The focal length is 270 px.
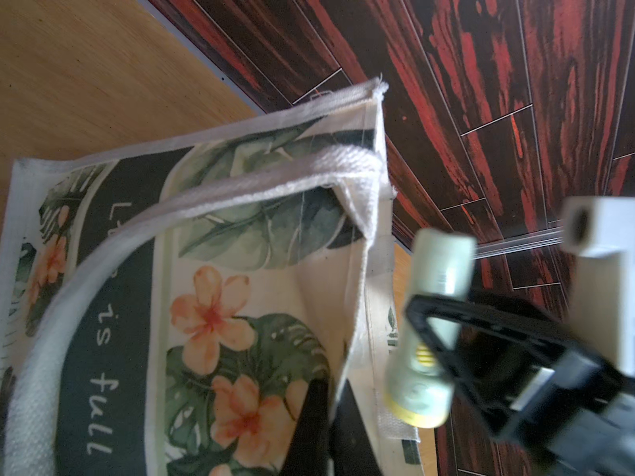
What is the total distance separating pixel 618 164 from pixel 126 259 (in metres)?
0.825

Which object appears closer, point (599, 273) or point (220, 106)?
point (599, 273)

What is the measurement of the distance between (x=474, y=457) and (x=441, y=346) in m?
0.841

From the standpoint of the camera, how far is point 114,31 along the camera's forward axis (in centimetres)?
31.9

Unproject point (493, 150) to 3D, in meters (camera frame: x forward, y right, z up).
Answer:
(0.520, 0.349, 0.162)

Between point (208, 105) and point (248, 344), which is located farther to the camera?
point (208, 105)

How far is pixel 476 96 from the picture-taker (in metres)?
0.426

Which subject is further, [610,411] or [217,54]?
[217,54]

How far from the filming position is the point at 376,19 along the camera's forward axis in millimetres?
348

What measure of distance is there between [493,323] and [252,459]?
129 millimetres

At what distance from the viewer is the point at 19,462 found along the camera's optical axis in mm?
123

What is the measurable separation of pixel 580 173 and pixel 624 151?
71 millimetres

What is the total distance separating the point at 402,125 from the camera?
486 millimetres

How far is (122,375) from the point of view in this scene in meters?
0.123

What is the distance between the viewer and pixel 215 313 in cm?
11.7

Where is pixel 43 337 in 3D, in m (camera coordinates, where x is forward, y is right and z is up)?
(0.131, -0.132, -0.045)

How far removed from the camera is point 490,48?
0.364 metres

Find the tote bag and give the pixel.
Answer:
[223,230]
